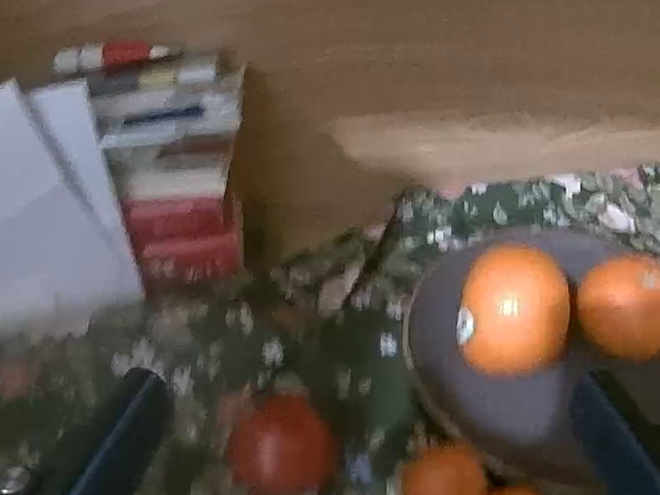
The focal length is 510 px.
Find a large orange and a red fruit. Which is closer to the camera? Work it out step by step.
Large orange: at (515, 310), depth ≈ 22.8 cm
Red fruit: at (280, 452), depth ≈ 19.1 cm
Depths: 19.1 < 22.8
Answer: red fruit
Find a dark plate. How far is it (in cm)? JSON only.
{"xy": [515, 421], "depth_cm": 23.3}
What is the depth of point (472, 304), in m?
0.24
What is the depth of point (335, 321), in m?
0.29
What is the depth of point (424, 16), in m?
0.34
